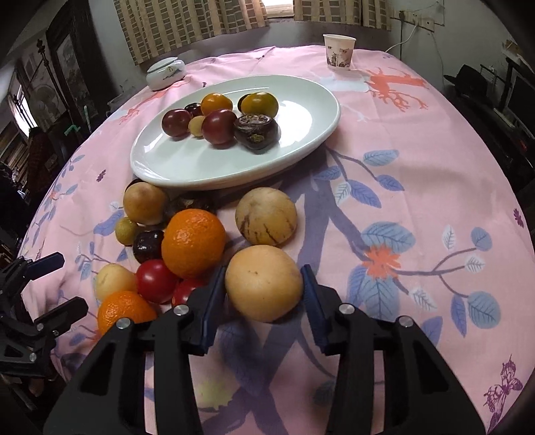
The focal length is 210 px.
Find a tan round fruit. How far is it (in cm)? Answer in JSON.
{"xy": [262, 278], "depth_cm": 10.0}
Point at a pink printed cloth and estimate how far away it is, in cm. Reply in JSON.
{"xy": [411, 221], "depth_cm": 13.3}
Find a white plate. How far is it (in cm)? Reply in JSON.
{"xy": [307, 116], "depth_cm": 22.1}
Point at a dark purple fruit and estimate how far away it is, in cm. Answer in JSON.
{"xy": [255, 132], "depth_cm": 18.2}
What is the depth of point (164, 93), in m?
0.44
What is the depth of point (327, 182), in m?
0.17
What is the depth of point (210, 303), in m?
0.09
